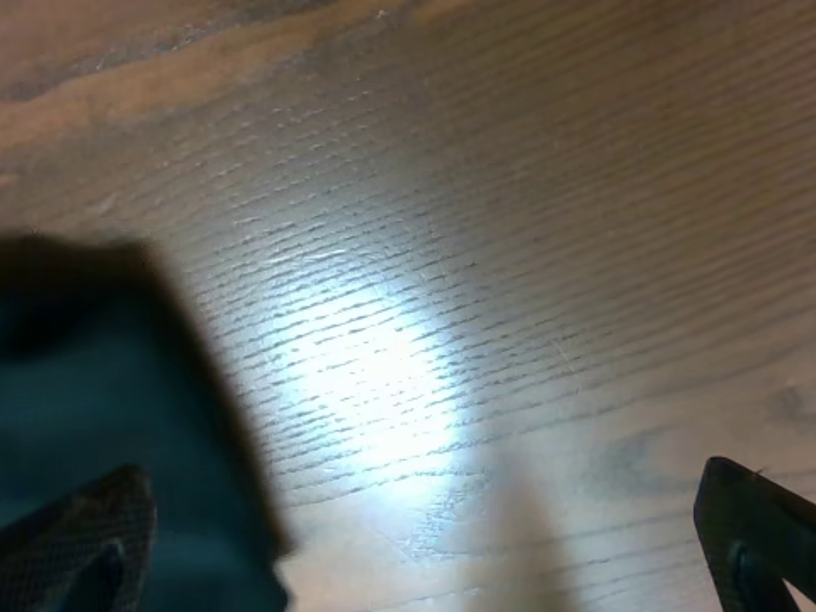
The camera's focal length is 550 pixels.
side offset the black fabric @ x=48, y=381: left by 14.0 cm
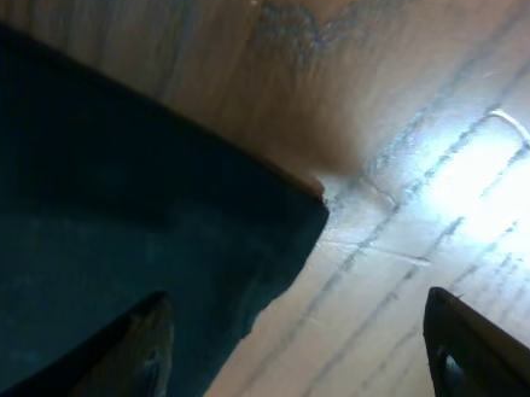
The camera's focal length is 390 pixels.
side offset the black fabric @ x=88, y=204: left by 5.8 cm
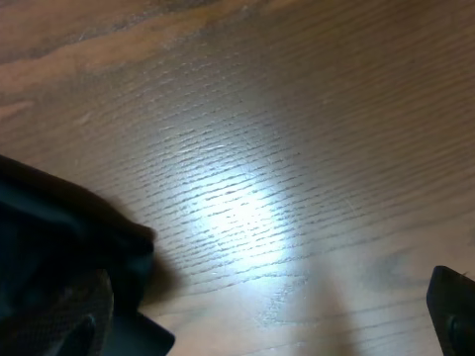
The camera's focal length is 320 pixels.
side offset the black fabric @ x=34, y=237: left by 15.1 cm
